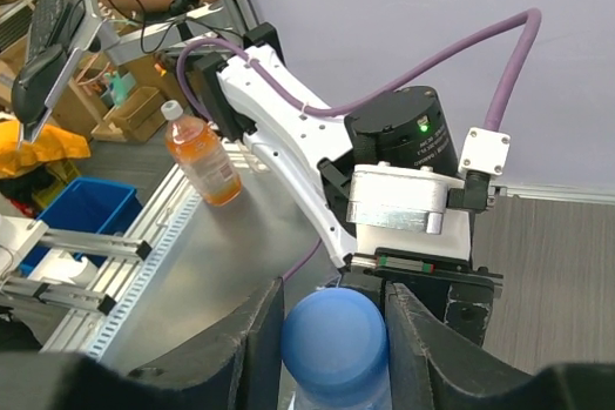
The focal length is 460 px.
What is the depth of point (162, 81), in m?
2.557
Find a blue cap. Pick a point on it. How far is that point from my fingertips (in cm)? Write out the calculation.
Where the fingertips would meet: pixel (336, 291), depth ≈ 14.9 cm
Blue cap: pixel (335, 338), depth ≈ 12.7 cm
Ahead = object depth - fingertip depth = 12.7 - 14.9 = -2.2 cm
Right of the fingertips ≈ 0.0 cm
Down from the fingertips ≈ 1.1 cm
Straight-line distance = sqrt(ahead^2 + right^2 + down^2) = sqrt((-2.2)^2 + 0.0^2 + 1.1^2) = 2.5 cm
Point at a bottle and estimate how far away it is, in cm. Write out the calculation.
Location: (194, 145)
Edge pixels: (167, 103), (230, 200)
Span in the image = sqrt((230 - 167)^2 + (200 - 103)^2) = 116 px
Real span ≈ 20.4 cm
Distance = focal length * real span / span in the image = 460 * 20.4 / 116 = 80.9 cm
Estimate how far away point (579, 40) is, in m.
0.581
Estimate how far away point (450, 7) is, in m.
0.602
